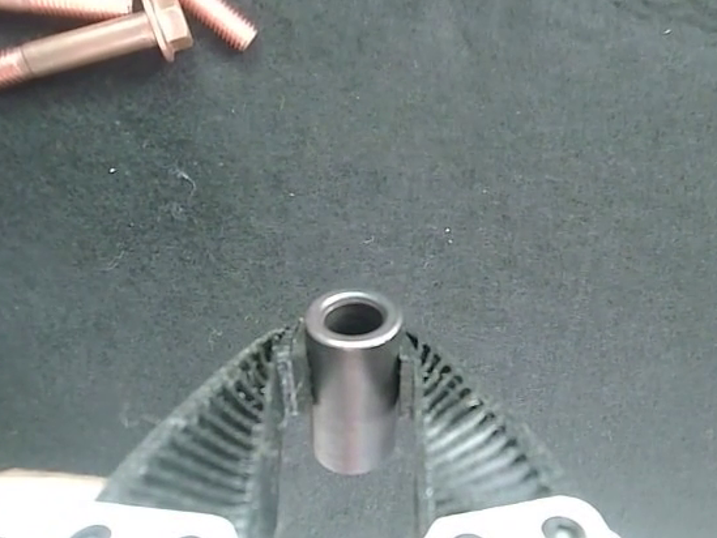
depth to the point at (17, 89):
7.0 inches
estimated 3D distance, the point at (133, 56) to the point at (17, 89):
1.4 inches
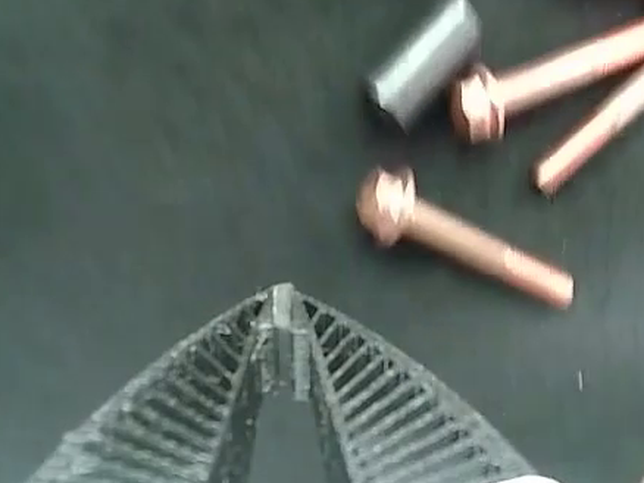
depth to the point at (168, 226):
7.3 inches
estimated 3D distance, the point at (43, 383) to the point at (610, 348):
6.7 inches
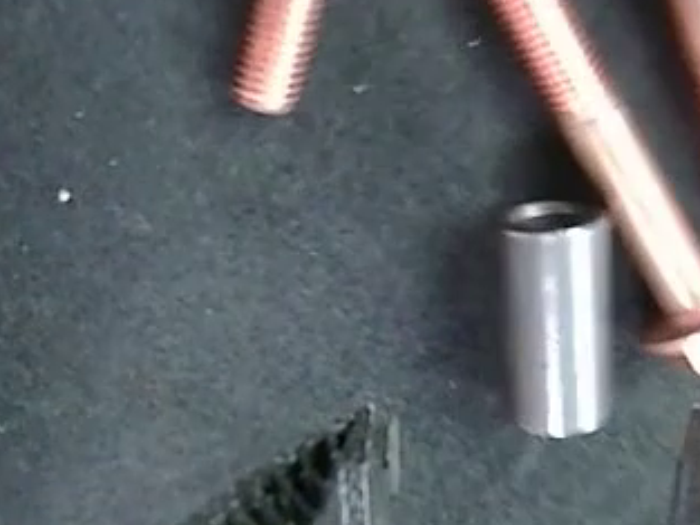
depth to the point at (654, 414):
7.4 inches
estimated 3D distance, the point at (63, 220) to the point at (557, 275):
3.1 inches
